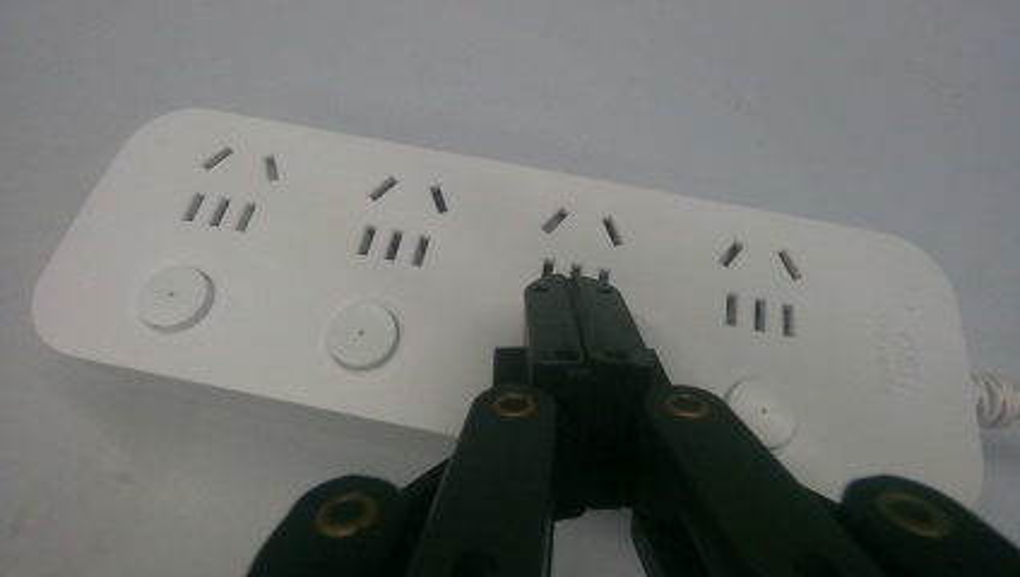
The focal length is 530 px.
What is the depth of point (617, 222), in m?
0.124
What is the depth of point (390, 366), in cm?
10.8
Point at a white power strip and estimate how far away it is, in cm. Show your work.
Pixel: (294, 263)
Edges: (72, 226), (969, 387)
Size in pixels = √((969 − 72)² + (387 − 226)²) = 911 px
True size ≈ 20.0 cm
Distance from the camera = focal length × true size ÷ size in pixels = 530 × 20.0 ÷ 911 = 11.6 cm
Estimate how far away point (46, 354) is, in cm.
13.7
